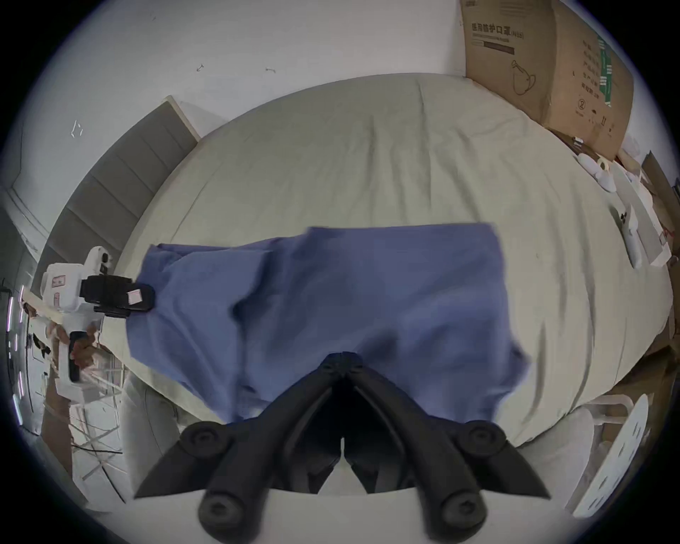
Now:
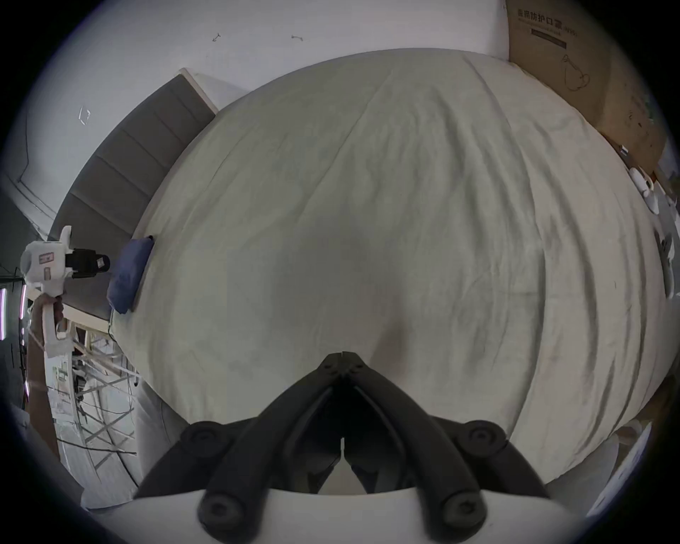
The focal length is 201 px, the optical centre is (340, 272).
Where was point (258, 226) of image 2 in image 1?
[225, 238]
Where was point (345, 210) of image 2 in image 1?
[281, 223]
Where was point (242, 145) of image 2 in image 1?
[218, 174]
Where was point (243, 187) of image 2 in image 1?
[216, 209]
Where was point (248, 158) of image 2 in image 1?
[221, 186]
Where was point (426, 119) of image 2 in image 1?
[355, 147]
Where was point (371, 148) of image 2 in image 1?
[307, 176]
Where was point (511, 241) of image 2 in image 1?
[400, 231]
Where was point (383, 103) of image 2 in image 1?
[326, 136]
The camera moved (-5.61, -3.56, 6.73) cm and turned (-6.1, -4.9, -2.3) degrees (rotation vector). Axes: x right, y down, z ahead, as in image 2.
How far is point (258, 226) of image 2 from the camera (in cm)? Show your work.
Same point in image 1: (225, 238)
Lens distortion: too large to triangulate
Estimated depth ~ 20.8 cm
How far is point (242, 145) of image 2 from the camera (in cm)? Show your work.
Same point in image 1: (218, 174)
Lens distortion: too large to triangulate
Estimated depth ~ 32.5 cm
